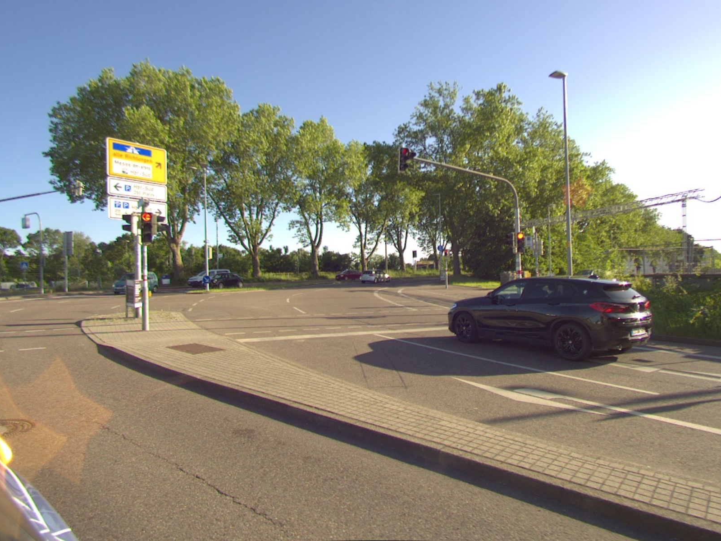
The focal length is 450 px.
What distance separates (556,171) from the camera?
175ft

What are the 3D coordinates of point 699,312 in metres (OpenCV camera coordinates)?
(7.91, 0.94, 10.13)

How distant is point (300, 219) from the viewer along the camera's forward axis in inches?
2505

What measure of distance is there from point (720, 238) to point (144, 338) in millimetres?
15109

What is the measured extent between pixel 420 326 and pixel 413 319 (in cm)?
198

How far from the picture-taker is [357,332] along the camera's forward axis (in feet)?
39.4

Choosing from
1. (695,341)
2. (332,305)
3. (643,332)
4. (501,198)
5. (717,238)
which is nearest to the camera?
(643,332)

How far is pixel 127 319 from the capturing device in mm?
14910

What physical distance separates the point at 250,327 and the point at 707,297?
12.2 m

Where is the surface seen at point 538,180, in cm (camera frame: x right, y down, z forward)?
(1846, -909, 4564)

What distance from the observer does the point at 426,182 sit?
154 ft

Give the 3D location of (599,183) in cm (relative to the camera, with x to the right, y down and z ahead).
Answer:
(3317, -1172, 6094)

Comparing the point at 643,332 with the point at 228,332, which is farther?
the point at 228,332

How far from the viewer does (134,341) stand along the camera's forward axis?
1020 centimetres

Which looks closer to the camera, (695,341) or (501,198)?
(695,341)

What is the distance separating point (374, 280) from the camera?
47.5 meters

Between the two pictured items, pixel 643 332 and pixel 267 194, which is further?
pixel 267 194

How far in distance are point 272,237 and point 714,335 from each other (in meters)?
54.8

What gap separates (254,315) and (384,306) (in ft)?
22.2

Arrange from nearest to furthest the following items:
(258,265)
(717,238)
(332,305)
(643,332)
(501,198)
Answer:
(643,332) < (717,238) < (332,305) < (501,198) < (258,265)

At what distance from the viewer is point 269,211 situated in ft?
197

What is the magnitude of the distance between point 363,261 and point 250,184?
1058 inches

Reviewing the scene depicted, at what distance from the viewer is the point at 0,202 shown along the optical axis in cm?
2964
